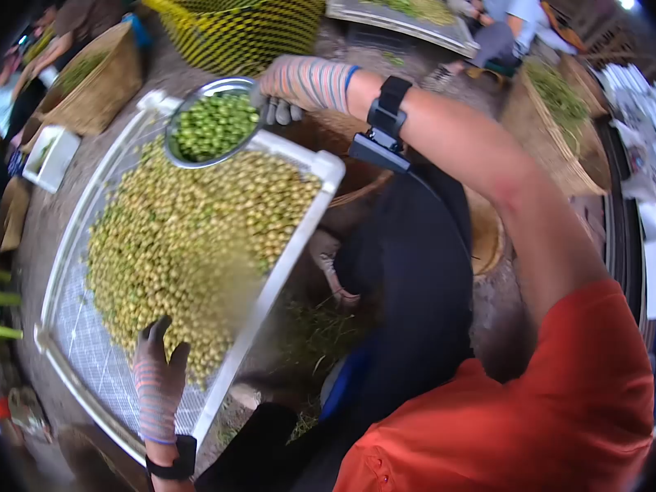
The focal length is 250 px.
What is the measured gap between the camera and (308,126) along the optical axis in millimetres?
837

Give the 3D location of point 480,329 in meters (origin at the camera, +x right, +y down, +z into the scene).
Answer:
(0.539, 0.298, 0.744)

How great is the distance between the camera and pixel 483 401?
15.8 cm

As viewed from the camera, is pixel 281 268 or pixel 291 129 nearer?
pixel 281 268

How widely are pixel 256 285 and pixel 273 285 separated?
0.040m

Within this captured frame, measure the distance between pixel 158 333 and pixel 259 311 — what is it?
6.61 inches

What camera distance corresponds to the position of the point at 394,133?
0.710 feet

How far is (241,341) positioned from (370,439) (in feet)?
0.822

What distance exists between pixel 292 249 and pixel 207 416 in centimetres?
34.6

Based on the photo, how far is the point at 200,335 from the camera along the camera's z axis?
393 mm

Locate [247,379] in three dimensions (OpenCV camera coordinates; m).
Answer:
(-0.227, 0.371, 0.610)

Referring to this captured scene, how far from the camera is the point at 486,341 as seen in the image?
29.07 inches

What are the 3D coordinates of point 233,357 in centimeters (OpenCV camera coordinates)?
(-15.8, 18.5, 37.0)

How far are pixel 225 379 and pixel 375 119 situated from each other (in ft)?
1.410

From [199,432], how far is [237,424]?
338 mm

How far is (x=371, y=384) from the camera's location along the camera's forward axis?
382 millimetres

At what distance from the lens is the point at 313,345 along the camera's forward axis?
0.568 meters

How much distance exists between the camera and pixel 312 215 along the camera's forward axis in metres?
0.427

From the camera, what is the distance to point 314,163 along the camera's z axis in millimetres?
450
